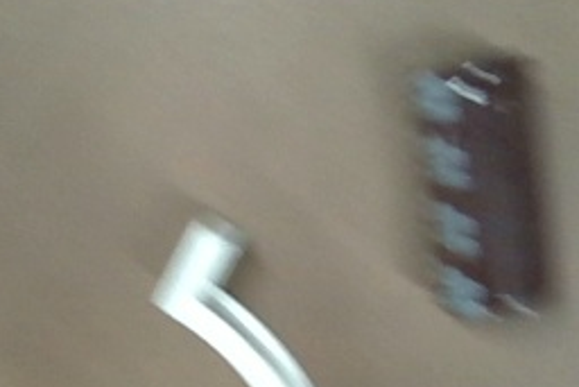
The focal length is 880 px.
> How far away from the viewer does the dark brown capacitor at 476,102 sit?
~21.0cm
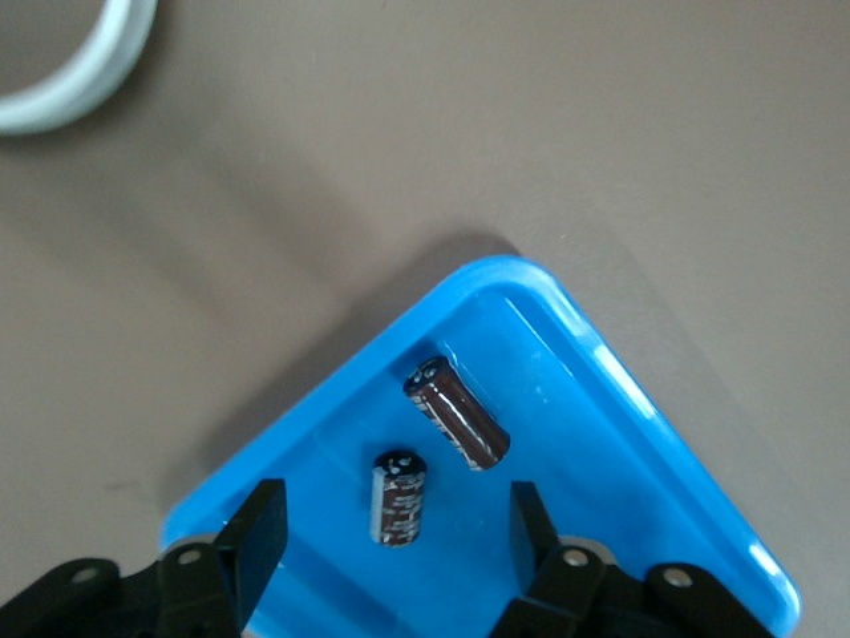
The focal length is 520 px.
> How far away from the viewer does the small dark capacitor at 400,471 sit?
~28.4cm
